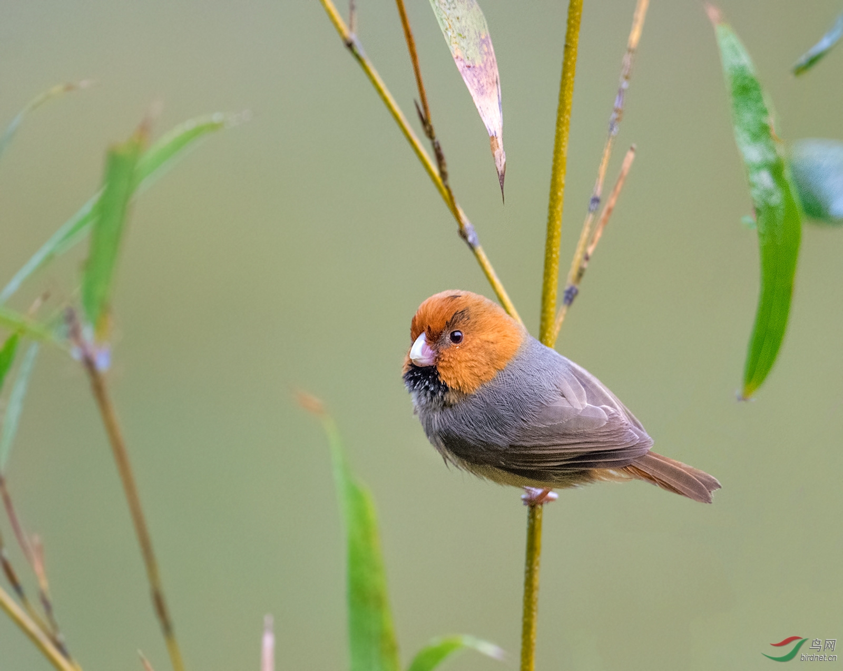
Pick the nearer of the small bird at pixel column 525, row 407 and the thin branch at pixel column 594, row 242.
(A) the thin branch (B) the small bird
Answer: A
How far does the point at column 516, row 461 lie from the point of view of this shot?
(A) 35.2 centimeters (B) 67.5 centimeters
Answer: A
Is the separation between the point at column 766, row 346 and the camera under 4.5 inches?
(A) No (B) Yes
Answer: A
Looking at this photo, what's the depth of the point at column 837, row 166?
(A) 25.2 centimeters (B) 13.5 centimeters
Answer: A
